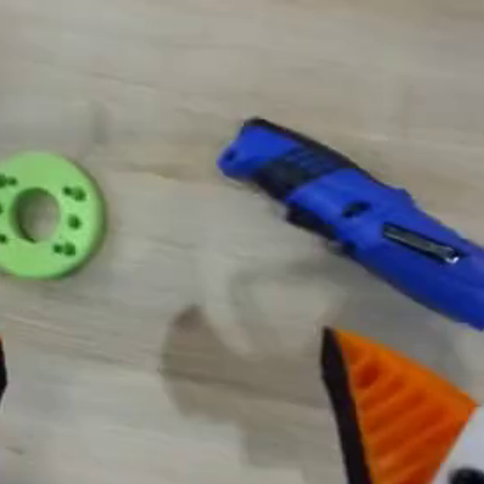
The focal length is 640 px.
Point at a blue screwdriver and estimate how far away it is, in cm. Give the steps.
Position in the image: (346, 207)
Edges: (371, 270), (413, 201)
Span in the image = √((413 - 371)² + (270 - 201)²) = 81 px
Real span ≈ 4.9 cm
Depth = focal length × real span / span in the image = 640 × 4.9 / 81 = 38.7 cm
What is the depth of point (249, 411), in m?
0.443
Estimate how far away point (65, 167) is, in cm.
44.0
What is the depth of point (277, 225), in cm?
43.9
